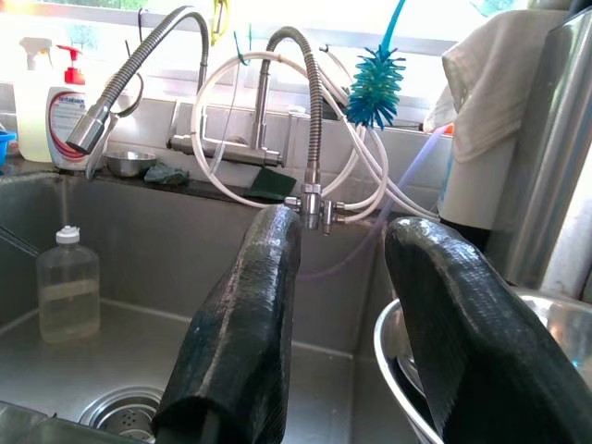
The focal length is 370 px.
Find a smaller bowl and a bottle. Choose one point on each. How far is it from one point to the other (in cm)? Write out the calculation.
Smaller bowl: pixel (126, 164), depth ≈ 58.9 cm
Bottle: pixel (67, 267), depth ≈ 52.4 cm
Gap in the image plane ≈ 16.7 cm
Depth gap = 58.9 - 52.4 = 6.5 cm
Straight-line distance = √(gap in the image plane² + depth gap²) = √(16.7² + 6.5²) = 17.9 cm
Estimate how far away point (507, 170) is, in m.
0.397
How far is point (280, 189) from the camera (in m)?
0.576
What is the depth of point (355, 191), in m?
0.568
